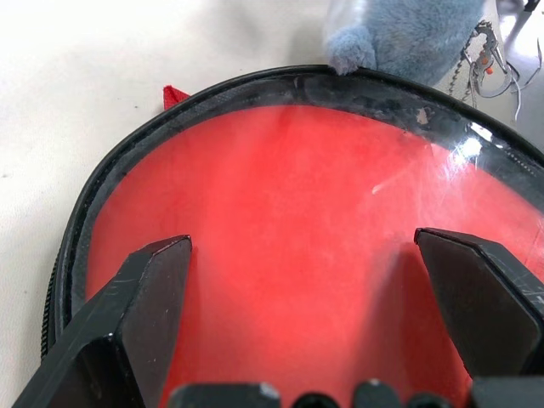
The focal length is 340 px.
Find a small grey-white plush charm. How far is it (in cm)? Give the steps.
Pixel: (412, 40)
Edges: (325, 42), (466, 42)
Size in the image = 466 − 325 = 141 px
Physical size ≈ 6.4 cm
Depth = focal length × physical size / size in the image = 340 × 6.4 / 141 = 15.4 cm
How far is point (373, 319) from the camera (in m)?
0.097
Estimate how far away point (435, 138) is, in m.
0.134
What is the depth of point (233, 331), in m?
0.094
